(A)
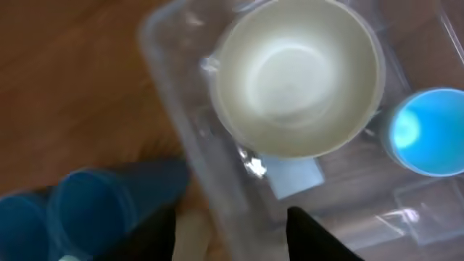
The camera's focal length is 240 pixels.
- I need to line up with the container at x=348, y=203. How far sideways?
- 0.164 m to the right
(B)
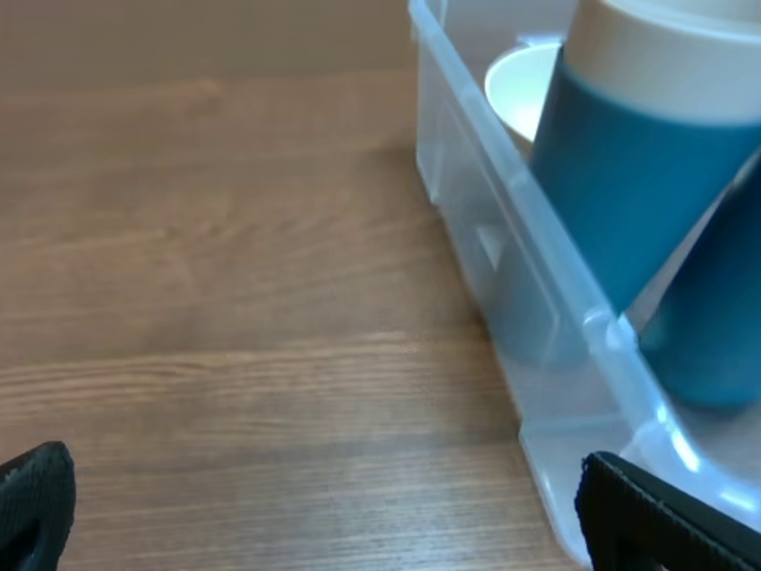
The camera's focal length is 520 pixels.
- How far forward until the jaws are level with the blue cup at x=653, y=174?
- 0.133 m
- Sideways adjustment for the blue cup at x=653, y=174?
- 0.130 m to the right
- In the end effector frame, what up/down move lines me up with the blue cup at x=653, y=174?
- 0.023 m up
